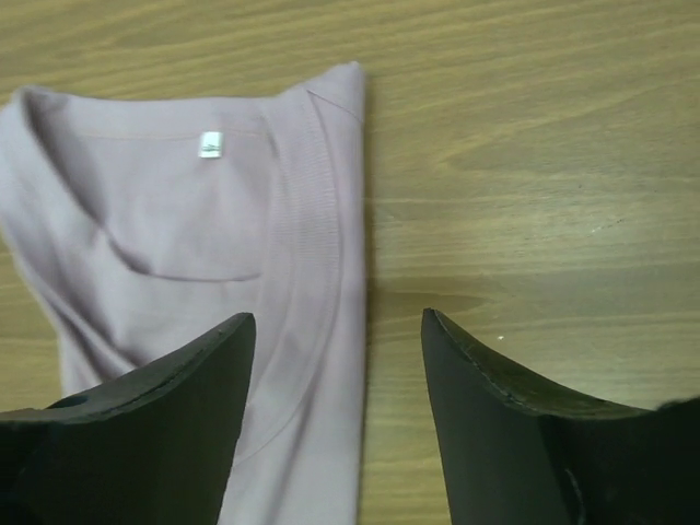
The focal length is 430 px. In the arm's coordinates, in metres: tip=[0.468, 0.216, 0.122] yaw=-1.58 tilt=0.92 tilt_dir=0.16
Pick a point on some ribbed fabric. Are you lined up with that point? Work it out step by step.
Ribbed fabric: pixel (142, 241)
Where the gripper would land if lowered vertically: (378, 306)
Offset right in the image ≈ -0.140 m
Offset up in the image ≈ 0.039 m
Image right, in the arm's axes = (cos(yaw), sin(yaw)) = (cos(-1.58), sin(-1.58)) = (-0.009, -1.000)
Image up, in the arm's axes = (-sin(yaw), cos(yaw)) = (1.000, -0.009)
Move = offset right * image right + offset up * image up = -0.140 * (-0.009, -1.000) + 0.039 * (1.000, -0.009) = (0.040, 0.140) m
Goal = tip + move = (0.468, 0.216) + (0.040, 0.140) = (0.508, 0.356) m
Length of the move = sqrt(0.040^2 + 0.140^2) = 0.146 m
Lined up (within 0.02 m)? 0.146 >= 0.02, so no
